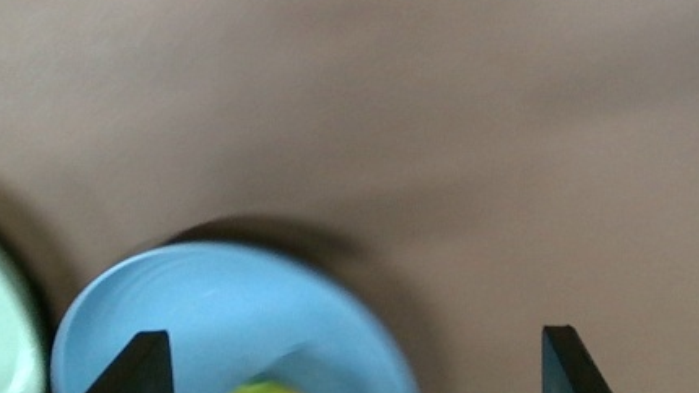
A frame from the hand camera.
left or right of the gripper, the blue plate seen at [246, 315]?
Left.

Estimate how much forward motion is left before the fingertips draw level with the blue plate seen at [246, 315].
0.156 m.

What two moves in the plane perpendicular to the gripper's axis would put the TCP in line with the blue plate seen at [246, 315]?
0.068 m left, then 0.067 m down.

